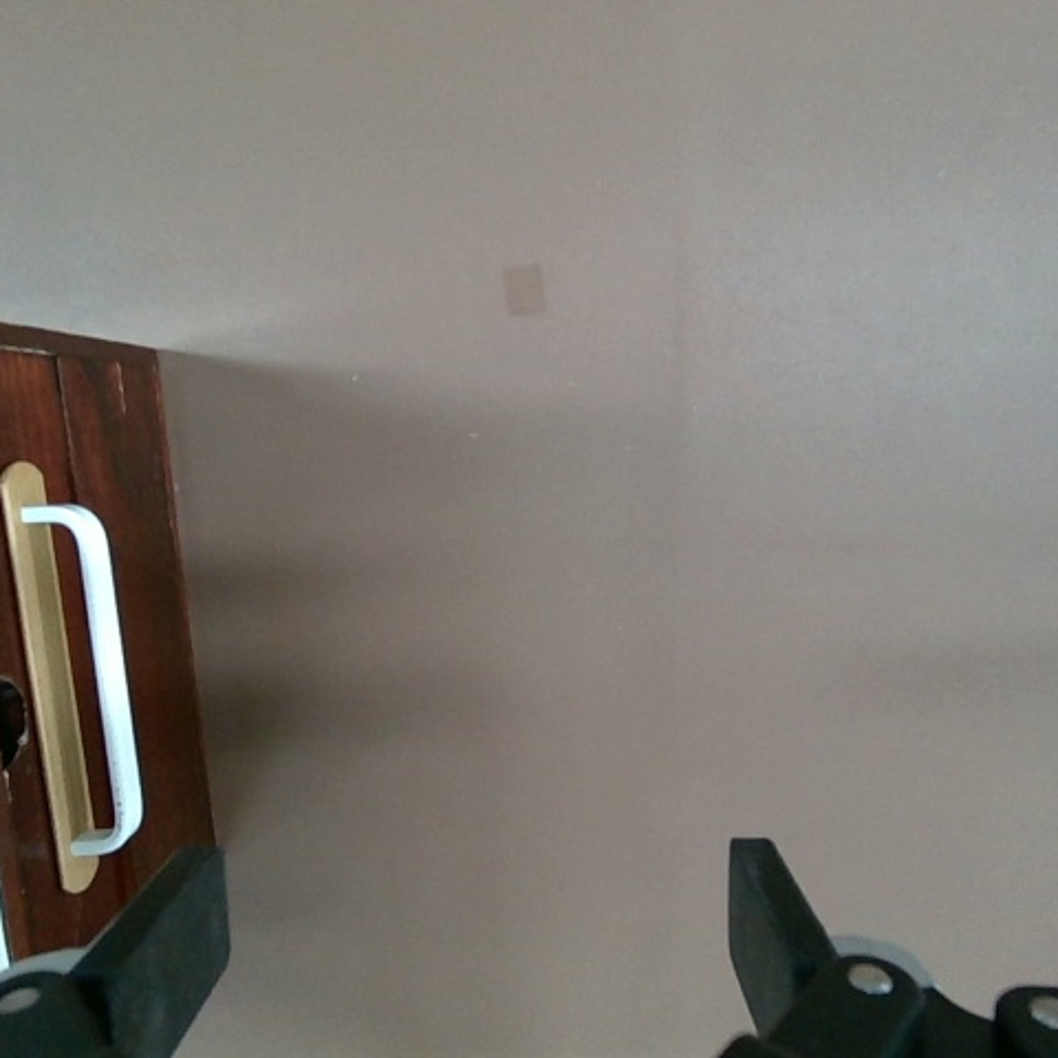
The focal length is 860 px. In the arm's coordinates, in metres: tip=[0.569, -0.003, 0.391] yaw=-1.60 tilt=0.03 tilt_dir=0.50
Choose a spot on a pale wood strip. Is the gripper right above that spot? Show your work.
Pale wood strip: pixel (36, 684)
Spot straight below the gripper: (521, 536)
Error right in the image: about -0.219 m
Error up in the image: about -0.042 m
Image right, in the arm's axes = (cos(yaw), sin(yaw)) = (cos(-1.60), sin(-1.60)) = (-0.029, -1.000)
Image up, in the arm's axes = (-sin(yaw), cos(yaw)) = (1.000, -0.029)
Move = error right * image right + error up * image up = -0.219 * (-0.029, -1.000) + (-0.042) * (1.000, -0.029) = (-0.036, 0.220) m
Goal = tip + move = (0.569, -0.003) + (-0.036, 0.220) = (0.533, 0.217) m
Length of the move = sqrt((-0.036)^2 + 0.220^2) = 0.223 m
Lined up (within 0.02 m)? 0.223 >= 0.02, so no
